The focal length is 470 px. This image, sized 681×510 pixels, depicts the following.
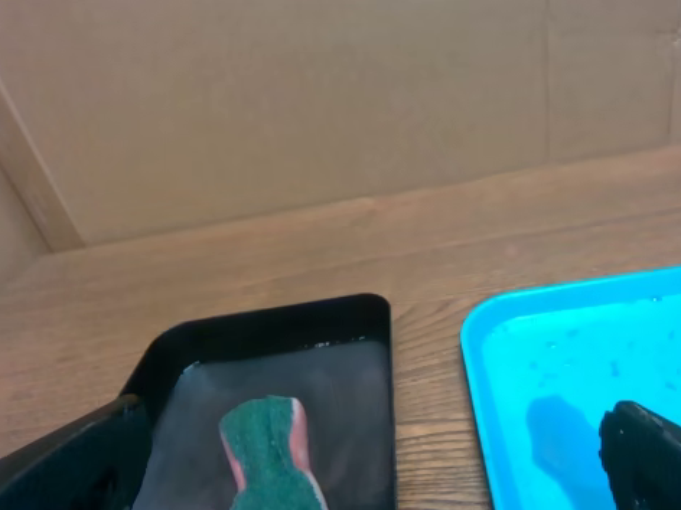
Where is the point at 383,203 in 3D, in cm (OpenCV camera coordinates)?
(5.5, -6.5, 59.7)

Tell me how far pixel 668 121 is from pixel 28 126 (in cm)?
80.5

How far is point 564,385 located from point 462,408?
0.066m

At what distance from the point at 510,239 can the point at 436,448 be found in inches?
9.61

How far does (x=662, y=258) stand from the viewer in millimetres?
366

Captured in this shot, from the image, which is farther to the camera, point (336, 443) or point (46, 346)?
point (46, 346)

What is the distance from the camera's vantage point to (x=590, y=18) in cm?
49.6

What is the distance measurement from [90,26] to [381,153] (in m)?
0.369

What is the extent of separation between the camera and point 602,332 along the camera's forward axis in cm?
31.2

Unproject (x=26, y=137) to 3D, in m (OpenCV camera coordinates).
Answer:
(-0.407, -0.153, 0.640)

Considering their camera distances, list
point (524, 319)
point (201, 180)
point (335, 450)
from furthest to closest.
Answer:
point (201, 180), point (524, 319), point (335, 450)

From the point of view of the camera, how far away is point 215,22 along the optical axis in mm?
544

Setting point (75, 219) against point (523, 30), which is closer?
point (523, 30)

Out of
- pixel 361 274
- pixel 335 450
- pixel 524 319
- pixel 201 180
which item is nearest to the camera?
pixel 335 450

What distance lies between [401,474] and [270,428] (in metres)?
0.081

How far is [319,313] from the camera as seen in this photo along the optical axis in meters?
0.365

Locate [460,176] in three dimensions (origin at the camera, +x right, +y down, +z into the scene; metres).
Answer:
(0.157, -0.102, 0.601)

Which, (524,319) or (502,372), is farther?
(524,319)

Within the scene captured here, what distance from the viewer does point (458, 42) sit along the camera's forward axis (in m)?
0.524

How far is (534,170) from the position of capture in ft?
1.882

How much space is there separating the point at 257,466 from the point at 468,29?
488mm

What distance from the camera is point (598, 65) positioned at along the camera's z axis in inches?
20.35

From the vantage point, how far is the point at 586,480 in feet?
0.753
